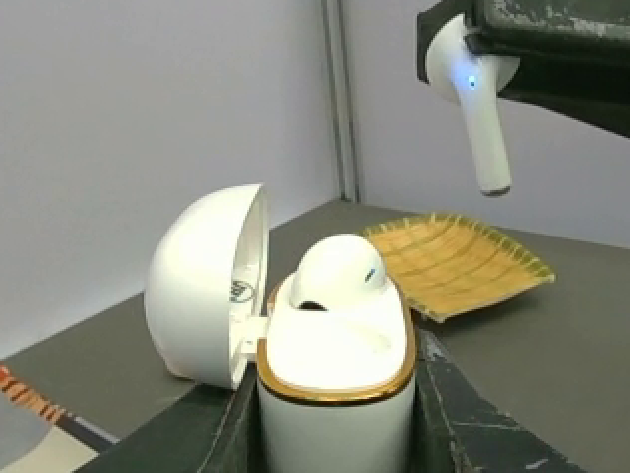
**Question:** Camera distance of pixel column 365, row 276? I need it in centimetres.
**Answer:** About 12.0 centimetres.

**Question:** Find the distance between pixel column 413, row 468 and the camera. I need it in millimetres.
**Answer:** Depth: 115 millimetres.

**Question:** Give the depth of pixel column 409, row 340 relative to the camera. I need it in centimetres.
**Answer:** Pixel column 409, row 340 sits about 11.4 centimetres away.

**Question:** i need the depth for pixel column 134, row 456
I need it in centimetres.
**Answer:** Around 8.9 centimetres.

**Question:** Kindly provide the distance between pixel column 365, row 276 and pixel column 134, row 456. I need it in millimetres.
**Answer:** ~46 millimetres

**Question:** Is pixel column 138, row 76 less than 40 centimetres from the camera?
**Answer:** no

